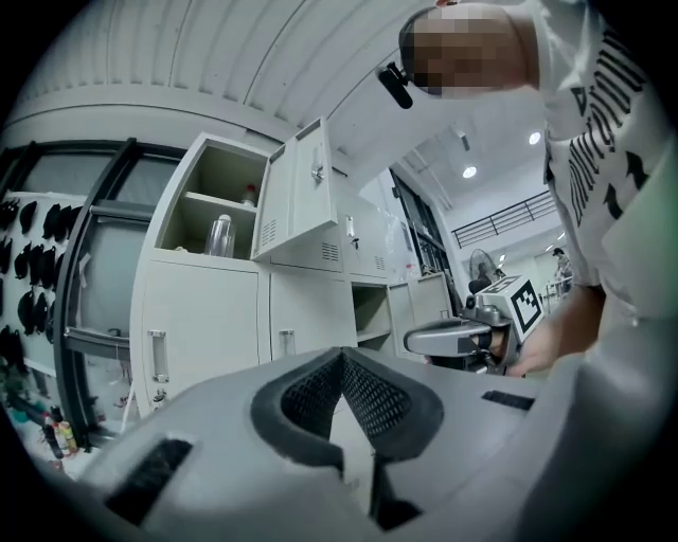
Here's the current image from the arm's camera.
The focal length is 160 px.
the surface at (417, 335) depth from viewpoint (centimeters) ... 17.7
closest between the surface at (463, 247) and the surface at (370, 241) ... surface at (370, 241)
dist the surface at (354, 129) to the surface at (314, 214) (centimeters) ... 160.6
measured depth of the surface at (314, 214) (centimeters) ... 30.3
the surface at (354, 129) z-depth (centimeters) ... 125.3
